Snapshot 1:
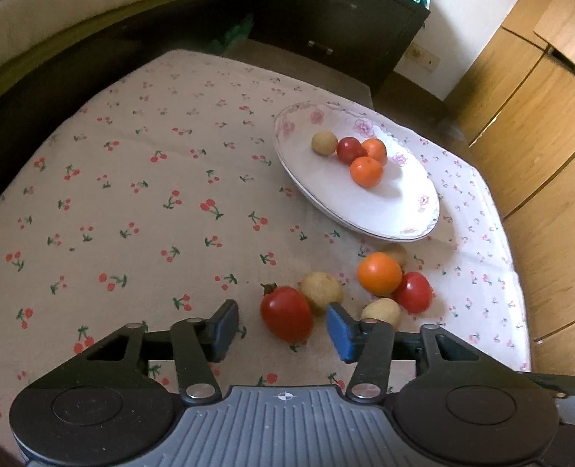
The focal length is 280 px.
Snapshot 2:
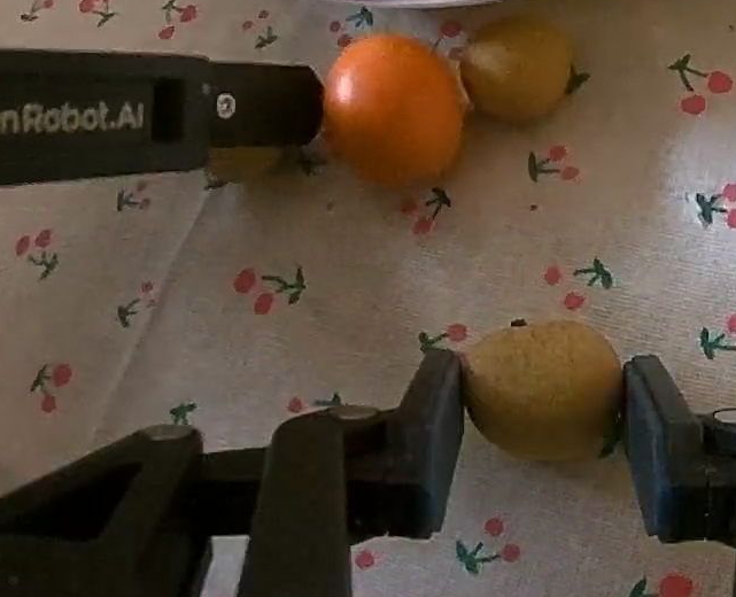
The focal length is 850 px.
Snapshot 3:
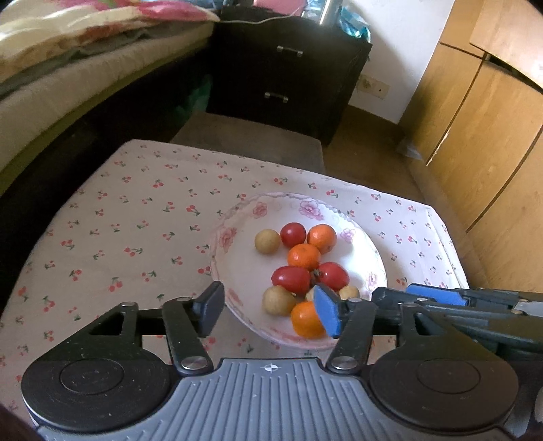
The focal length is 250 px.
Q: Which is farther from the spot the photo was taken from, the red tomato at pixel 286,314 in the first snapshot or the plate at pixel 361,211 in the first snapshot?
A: plate
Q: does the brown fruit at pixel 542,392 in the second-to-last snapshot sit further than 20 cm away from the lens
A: No
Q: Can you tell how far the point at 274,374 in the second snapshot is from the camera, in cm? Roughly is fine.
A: 20
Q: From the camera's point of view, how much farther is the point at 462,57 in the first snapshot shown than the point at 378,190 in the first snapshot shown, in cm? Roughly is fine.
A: 72
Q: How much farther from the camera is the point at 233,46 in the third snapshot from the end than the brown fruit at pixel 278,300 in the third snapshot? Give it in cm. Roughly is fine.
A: 21
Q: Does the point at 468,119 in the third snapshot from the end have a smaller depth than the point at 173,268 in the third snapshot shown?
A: No
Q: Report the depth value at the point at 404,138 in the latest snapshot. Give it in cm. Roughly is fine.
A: 120
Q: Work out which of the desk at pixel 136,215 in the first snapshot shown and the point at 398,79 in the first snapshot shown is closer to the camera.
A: desk at pixel 136,215 in the first snapshot shown
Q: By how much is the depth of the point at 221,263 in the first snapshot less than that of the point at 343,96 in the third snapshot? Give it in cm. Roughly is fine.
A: 68
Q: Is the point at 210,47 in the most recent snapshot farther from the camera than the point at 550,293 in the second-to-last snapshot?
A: Yes
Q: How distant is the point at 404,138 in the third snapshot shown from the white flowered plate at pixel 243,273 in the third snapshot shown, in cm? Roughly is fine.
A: 134
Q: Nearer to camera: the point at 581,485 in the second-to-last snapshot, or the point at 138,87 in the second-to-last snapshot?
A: point at 138,87 in the second-to-last snapshot
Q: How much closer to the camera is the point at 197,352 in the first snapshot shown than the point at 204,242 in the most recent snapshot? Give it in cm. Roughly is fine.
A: 19
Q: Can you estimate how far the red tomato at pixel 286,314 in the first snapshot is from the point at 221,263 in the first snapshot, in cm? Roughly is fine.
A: 6
